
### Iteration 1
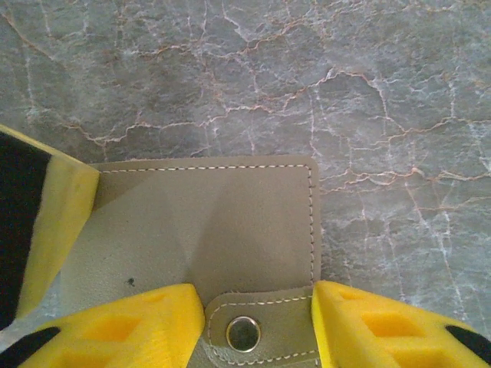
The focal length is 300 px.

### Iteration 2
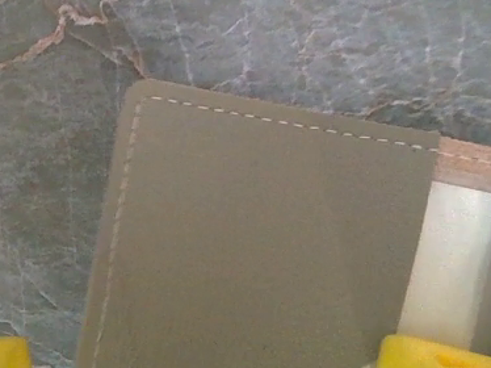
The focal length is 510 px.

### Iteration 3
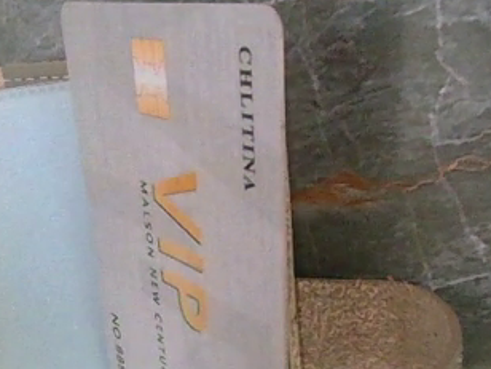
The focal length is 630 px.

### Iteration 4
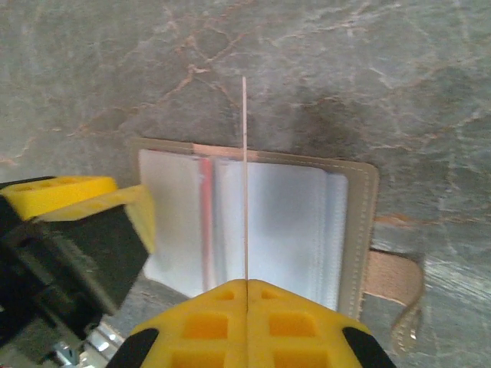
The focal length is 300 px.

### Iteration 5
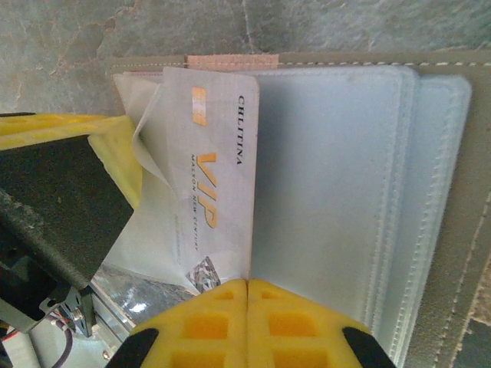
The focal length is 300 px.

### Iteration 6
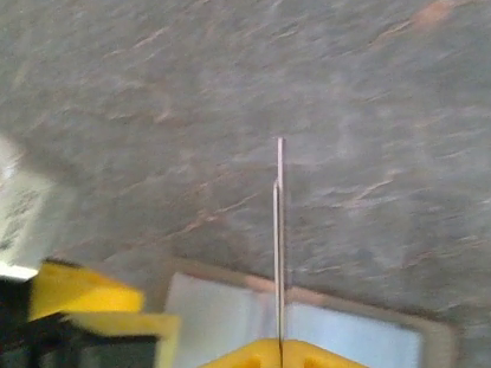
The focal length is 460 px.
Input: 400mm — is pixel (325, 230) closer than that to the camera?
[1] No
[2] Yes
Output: 2
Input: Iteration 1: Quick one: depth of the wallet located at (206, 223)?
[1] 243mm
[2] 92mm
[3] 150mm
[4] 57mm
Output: 2
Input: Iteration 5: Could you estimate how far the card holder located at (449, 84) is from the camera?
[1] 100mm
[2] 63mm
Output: 2
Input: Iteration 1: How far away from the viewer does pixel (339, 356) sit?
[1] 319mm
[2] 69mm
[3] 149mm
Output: 2
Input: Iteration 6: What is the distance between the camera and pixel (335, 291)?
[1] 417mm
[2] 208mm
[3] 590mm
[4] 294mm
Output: 2
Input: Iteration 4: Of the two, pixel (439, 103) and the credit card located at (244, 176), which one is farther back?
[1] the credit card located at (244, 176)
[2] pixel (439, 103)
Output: 1
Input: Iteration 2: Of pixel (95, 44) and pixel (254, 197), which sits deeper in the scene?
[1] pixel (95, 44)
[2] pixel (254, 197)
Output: 1
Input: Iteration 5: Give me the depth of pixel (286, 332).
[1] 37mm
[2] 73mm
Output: 2
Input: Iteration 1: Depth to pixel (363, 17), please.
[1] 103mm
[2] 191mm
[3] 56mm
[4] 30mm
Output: 1
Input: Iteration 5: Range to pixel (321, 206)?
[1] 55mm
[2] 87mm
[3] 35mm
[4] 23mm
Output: 2
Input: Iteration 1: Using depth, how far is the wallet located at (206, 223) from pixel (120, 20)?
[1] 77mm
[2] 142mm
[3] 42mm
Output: 1
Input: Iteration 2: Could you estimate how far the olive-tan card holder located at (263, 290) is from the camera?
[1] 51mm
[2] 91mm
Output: 2
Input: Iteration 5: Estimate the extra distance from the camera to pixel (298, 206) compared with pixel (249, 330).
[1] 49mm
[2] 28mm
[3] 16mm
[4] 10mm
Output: 2
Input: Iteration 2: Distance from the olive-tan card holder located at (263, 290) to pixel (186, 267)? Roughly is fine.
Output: 14mm
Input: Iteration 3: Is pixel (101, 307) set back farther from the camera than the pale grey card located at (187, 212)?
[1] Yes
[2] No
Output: 1
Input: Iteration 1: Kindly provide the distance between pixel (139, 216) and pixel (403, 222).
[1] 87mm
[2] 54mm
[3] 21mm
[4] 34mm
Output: 1
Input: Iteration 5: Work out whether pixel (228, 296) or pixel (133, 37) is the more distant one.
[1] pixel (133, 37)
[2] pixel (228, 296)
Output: 1
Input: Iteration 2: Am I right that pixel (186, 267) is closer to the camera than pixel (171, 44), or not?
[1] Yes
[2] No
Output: 1
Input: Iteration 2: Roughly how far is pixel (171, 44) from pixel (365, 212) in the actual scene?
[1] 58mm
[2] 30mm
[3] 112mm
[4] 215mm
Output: 1
